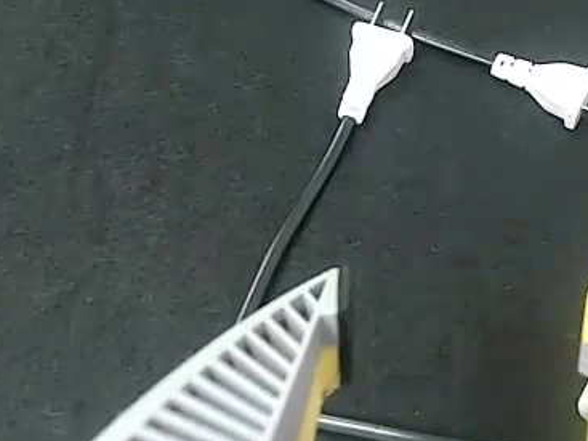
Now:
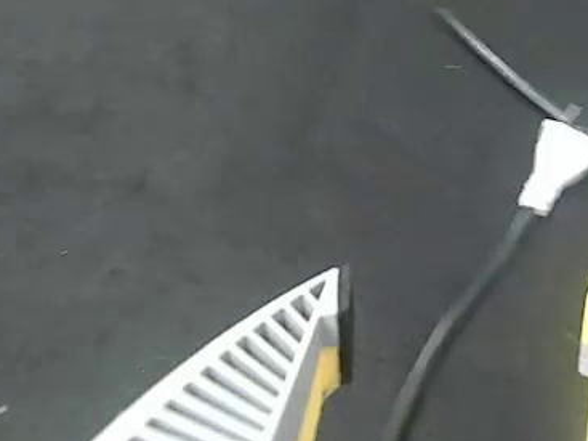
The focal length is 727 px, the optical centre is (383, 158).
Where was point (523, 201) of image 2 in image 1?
[342, 112]
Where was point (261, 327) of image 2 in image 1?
on the gripper
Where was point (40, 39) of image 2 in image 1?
out of view
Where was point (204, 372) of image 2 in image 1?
on the gripper
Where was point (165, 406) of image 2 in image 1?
on the gripper
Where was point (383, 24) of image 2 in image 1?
out of view
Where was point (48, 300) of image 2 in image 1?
out of view
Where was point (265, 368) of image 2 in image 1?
on the gripper
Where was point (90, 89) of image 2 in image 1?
out of view
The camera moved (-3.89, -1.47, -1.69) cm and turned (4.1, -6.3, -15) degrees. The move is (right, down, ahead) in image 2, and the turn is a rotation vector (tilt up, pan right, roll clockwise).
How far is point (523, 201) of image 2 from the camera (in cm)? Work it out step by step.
Same point in image 1: (342, 112)
Lens distortion: small
Corrected for the turn = (342, 112) rotated by (-4.1, 6.3, 15) degrees = (428, 165)
Parallax in x = 428 − 523 = -95 px
Pixels from centre = 428 − 383 = 45 px
Depth = (focal length × move right − pixels from centre × move ahead) ÷ parallax = (727 × (-3.89) − 45 × (-1.69)) ÷ (-95) = (-2828.03 − (-76.05)) ÷ (-95) = -2751.98 ÷ (-95) = 29.0 cm
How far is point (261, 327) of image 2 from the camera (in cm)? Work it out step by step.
Same point in image 1: it moves with the camera, so can't triangulate
Depth ≈ 10.9 cm
